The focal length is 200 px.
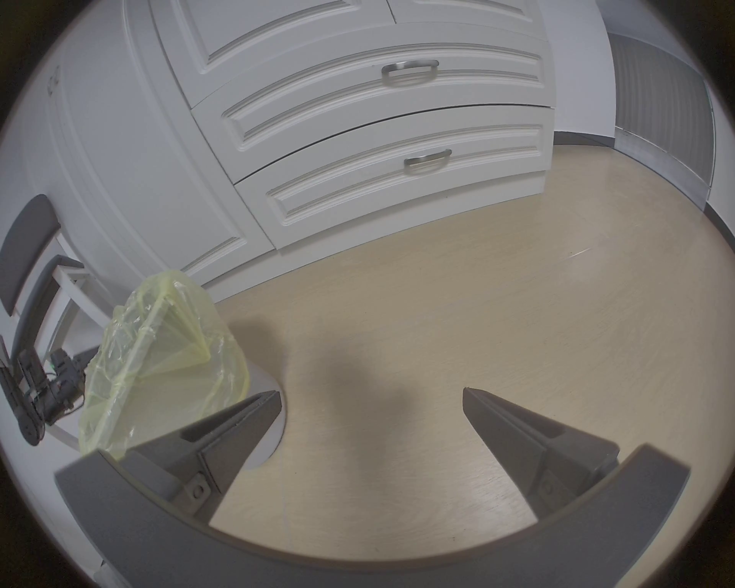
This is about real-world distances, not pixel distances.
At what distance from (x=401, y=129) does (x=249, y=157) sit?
29.7cm

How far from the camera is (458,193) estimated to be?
433 mm

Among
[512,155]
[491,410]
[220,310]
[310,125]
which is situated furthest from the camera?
[220,310]

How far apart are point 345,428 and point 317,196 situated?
1.389ft

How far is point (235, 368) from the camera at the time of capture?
185 mm

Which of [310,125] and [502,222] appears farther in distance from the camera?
[502,222]

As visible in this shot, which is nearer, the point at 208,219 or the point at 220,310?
the point at 208,219

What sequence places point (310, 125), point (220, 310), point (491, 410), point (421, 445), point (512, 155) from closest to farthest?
1. point (491, 410)
2. point (421, 445)
3. point (310, 125)
4. point (512, 155)
5. point (220, 310)

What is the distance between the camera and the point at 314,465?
8.38 inches

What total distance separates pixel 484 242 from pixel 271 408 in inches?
18.13

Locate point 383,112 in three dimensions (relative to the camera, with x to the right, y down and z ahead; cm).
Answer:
(2.8, -33.1, 28.3)

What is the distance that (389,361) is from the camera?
0.287 m

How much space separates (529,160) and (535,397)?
0.559 meters

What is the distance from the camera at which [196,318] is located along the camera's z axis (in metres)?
0.156

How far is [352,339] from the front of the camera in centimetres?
33.2

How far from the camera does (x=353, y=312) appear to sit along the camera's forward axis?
0.371m

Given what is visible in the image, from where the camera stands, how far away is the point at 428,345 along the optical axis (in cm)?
28.5

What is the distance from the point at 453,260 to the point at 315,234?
0.320 m

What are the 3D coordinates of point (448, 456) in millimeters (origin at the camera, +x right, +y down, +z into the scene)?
(94, 189, 183)

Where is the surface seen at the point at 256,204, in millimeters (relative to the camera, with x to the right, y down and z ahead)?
(-240, -193, 371)

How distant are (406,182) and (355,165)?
0.380 ft

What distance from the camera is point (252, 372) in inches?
9.67

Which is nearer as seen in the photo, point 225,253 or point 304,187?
point 304,187
